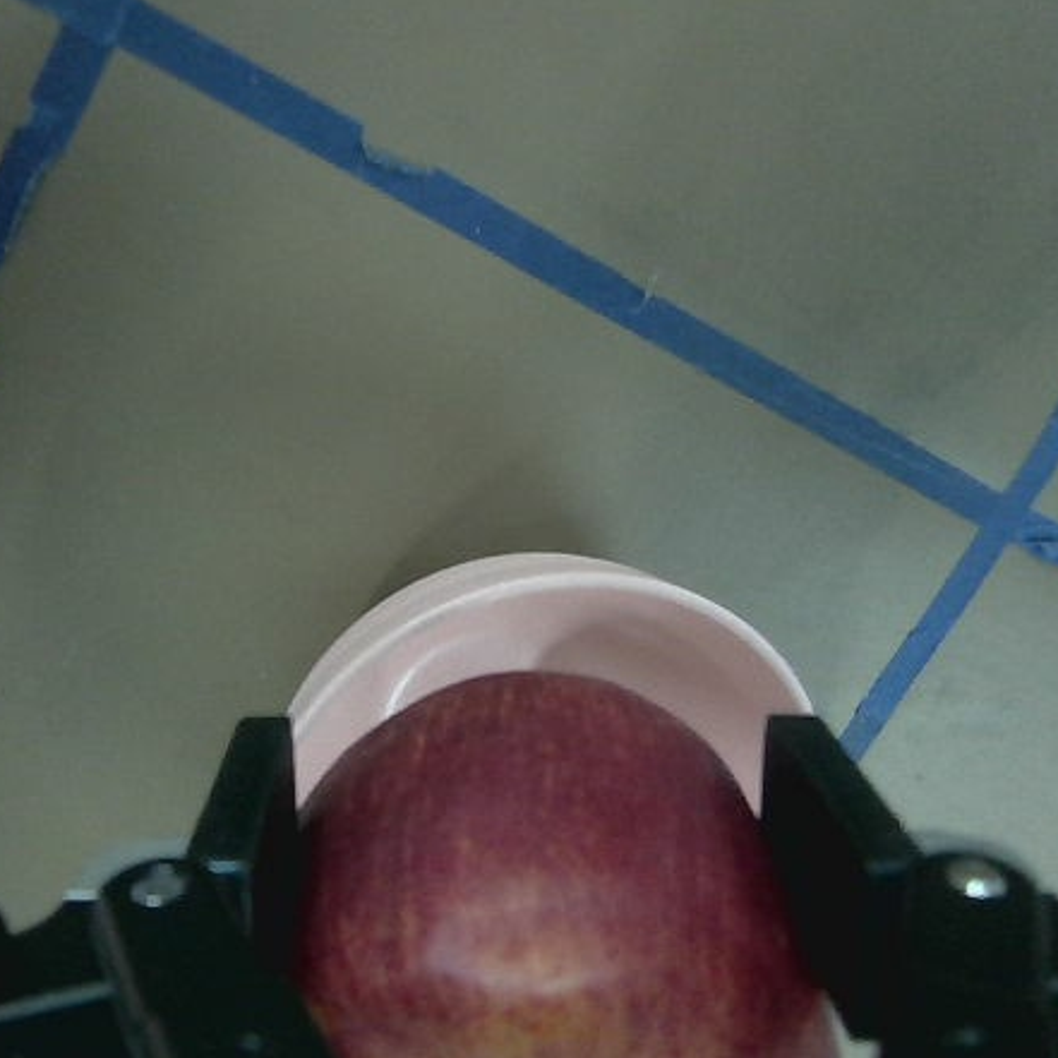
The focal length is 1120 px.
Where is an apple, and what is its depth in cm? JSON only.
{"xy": [540, 903], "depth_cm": 14.1}
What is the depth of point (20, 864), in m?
0.26
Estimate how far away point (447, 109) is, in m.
0.23
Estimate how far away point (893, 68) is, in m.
0.25
